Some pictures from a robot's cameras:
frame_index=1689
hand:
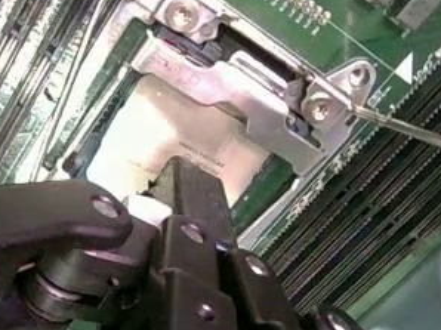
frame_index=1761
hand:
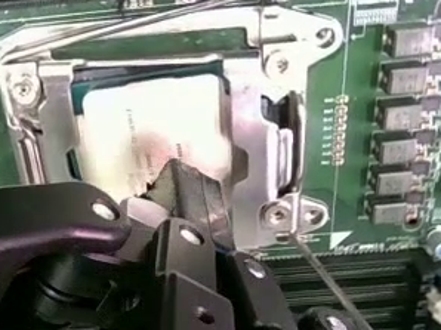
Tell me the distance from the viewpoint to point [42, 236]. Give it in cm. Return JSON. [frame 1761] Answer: {"result_cm": 9.5}
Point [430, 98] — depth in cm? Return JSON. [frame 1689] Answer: {"result_cm": 17.4}
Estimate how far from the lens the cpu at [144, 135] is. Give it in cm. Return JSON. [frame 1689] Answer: {"result_cm": 16.7}
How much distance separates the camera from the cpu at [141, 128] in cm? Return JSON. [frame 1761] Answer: {"result_cm": 16.4}
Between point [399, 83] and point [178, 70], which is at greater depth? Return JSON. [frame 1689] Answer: {"result": "point [399, 83]"}
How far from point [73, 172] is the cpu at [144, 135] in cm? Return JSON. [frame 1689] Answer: {"result_cm": 2.5}
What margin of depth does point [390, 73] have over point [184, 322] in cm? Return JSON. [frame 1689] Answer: {"result_cm": 8.9}
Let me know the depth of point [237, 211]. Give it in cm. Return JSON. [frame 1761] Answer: {"result_cm": 17.2}
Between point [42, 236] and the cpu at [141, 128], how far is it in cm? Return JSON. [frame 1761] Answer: {"result_cm": 7.3}
